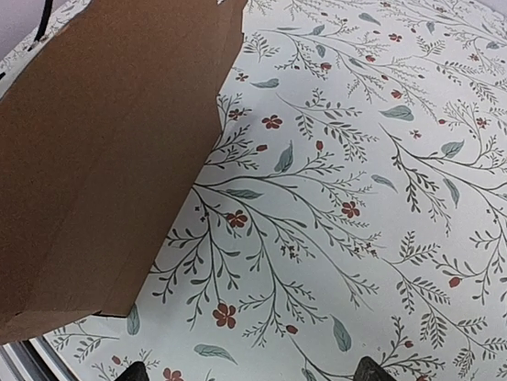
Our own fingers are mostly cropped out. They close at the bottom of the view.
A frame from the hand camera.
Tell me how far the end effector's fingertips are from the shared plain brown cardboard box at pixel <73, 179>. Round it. 9 centimeters.
